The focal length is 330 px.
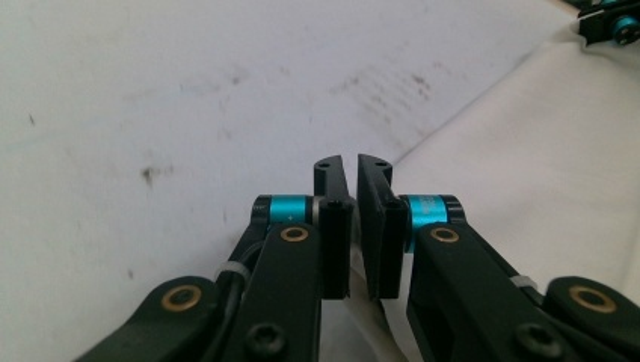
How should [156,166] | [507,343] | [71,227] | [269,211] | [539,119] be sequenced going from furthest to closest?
1. [539,119]
2. [156,166]
3. [71,227]
4. [269,211]
5. [507,343]

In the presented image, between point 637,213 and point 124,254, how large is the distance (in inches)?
10.75

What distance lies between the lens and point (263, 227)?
8.6 centimetres

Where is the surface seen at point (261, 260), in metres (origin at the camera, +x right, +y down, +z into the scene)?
(-0.012, 0.016, 0.065)

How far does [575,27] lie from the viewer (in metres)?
0.291

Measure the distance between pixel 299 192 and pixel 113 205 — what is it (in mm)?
76

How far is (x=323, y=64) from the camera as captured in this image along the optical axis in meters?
0.216

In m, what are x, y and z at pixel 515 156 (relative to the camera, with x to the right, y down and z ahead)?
(0.121, -0.016, 0.203)

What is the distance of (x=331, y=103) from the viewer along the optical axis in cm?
19.4

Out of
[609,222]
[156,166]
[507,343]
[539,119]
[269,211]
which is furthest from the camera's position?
[539,119]

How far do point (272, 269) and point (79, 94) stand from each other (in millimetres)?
155

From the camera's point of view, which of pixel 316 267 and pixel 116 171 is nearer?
pixel 316 267

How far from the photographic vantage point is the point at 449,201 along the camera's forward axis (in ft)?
0.287

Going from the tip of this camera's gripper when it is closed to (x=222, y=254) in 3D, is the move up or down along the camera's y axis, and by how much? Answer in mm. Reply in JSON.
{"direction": "down", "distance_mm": 21}

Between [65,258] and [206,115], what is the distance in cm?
8.6

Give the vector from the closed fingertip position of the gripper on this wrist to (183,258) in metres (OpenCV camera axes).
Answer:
(-0.061, 0.022, 0.009)

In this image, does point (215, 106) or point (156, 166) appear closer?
point (156, 166)

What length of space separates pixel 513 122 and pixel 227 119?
0.619 feet

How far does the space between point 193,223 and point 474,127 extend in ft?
0.583

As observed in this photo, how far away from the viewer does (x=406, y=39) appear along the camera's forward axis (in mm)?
261

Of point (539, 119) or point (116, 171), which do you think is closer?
point (116, 171)

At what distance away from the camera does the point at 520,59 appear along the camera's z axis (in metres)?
0.288

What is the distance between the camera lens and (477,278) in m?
0.059

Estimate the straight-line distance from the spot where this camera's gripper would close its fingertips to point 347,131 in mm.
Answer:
78

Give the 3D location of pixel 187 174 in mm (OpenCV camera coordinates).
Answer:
(-58, -3, 145)

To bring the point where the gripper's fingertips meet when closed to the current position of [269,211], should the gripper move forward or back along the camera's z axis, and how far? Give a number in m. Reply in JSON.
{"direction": "back", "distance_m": 0.026}

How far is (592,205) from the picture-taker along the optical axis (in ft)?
0.627
